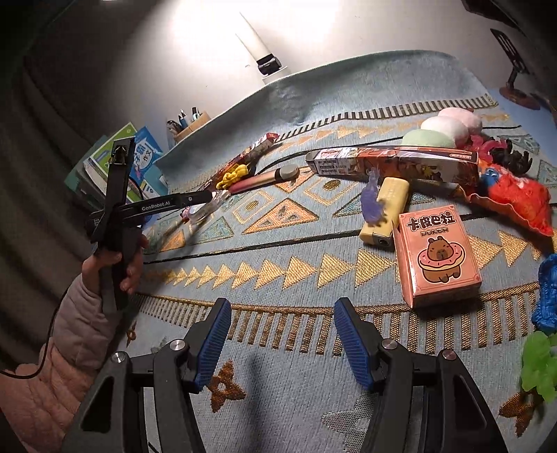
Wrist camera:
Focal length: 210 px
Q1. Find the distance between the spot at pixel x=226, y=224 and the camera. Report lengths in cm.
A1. I'd estimate 25.8 cm.

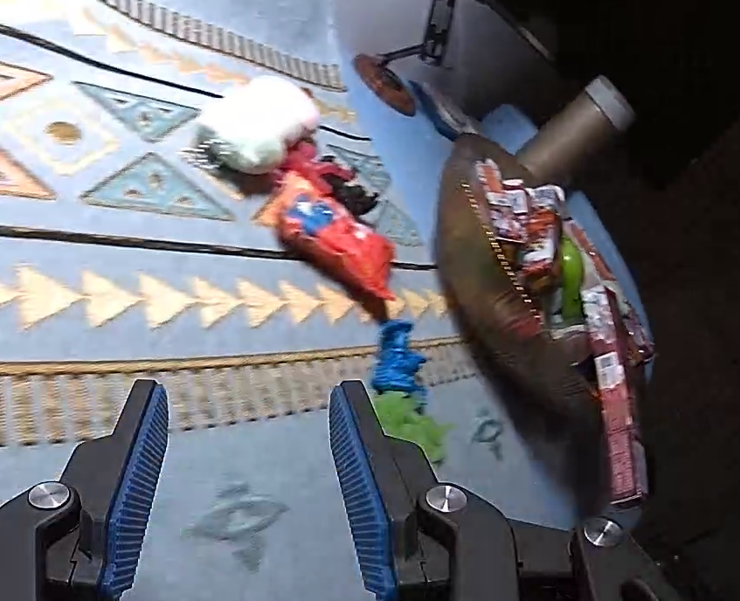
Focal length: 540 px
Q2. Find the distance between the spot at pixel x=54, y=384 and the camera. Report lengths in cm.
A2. I'd estimate 15.9 cm.

